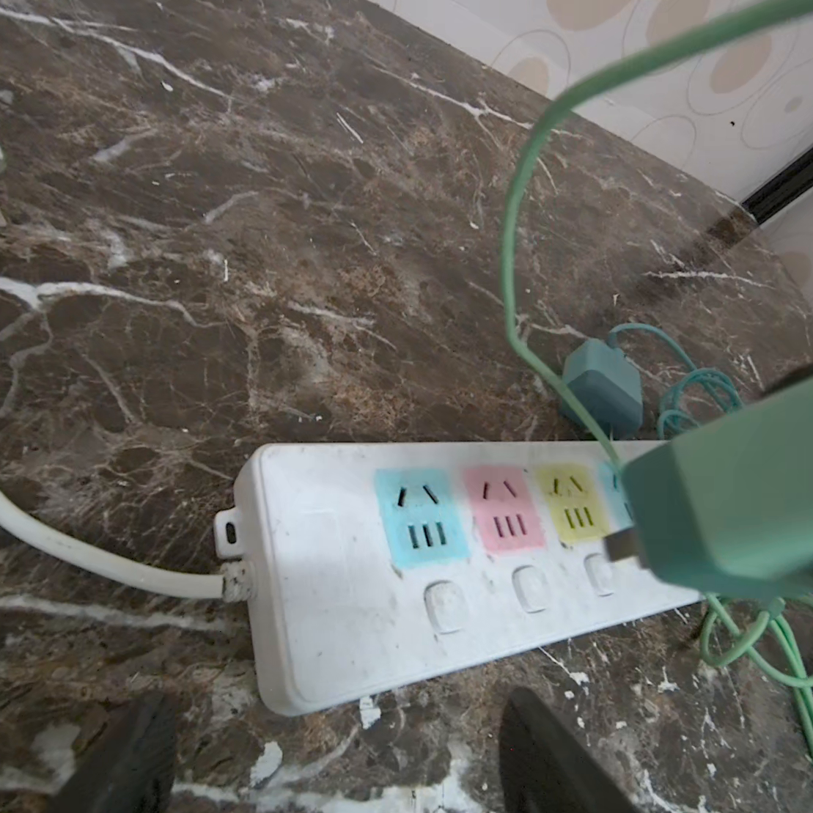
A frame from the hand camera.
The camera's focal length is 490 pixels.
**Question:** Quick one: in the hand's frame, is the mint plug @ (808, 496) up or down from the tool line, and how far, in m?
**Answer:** Up: 0.044 m

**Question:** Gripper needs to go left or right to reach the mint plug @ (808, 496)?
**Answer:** Right

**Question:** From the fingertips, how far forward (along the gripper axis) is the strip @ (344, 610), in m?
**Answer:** 0.052 m

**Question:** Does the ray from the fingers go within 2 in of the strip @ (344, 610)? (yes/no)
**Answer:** Yes

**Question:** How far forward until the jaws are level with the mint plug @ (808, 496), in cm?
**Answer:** 0.6 cm

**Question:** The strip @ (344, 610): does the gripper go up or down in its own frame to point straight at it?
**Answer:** Down

